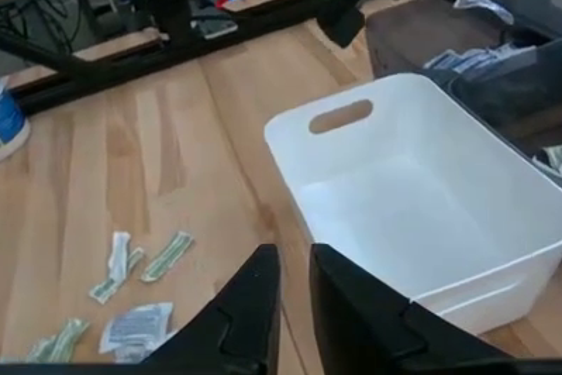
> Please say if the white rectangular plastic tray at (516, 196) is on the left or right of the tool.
It's right for the white rectangular plastic tray at (516, 196).
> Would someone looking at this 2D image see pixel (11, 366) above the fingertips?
No.
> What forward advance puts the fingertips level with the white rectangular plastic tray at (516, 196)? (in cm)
17.2 cm along the approach axis.
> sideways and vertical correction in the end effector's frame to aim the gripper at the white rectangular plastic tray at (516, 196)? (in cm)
Aligning the claw with the white rectangular plastic tray at (516, 196) in the gripper frame takes 15.1 cm to the right and 4.9 cm down.
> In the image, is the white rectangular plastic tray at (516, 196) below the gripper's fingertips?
No.
